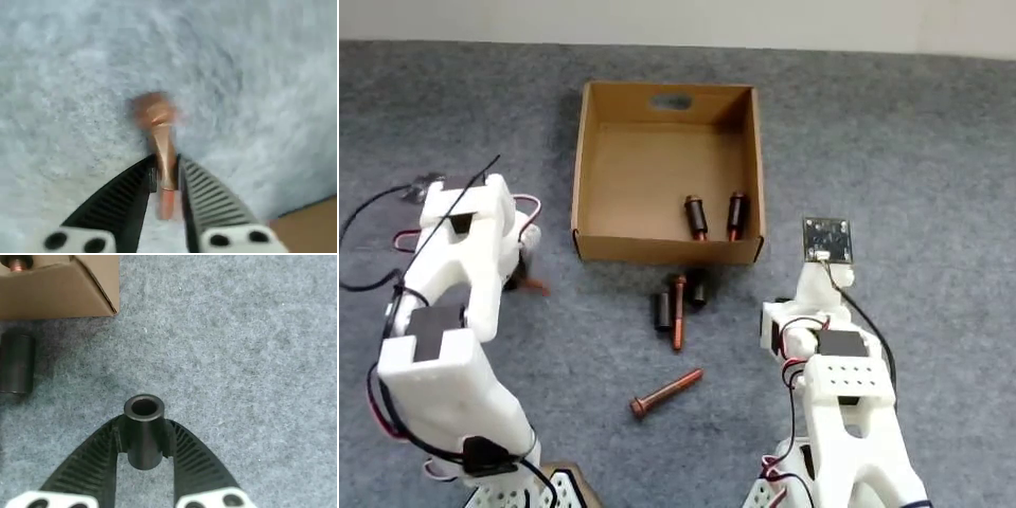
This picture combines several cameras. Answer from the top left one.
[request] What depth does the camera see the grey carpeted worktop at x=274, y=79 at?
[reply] That's 8.6 centimetres.
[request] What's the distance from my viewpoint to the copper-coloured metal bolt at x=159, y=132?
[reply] Depth: 10.0 centimetres.
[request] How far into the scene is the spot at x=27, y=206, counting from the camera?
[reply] Around 13.1 centimetres.
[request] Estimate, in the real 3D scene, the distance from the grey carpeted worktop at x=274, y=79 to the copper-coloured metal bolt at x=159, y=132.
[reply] Straight line: 4.8 centimetres.
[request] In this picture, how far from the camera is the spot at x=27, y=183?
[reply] Approximately 12.2 centimetres.
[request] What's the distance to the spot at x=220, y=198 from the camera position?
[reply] 9.3 centimetres or so.
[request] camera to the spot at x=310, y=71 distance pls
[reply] The depth is 8.3 centimetres.
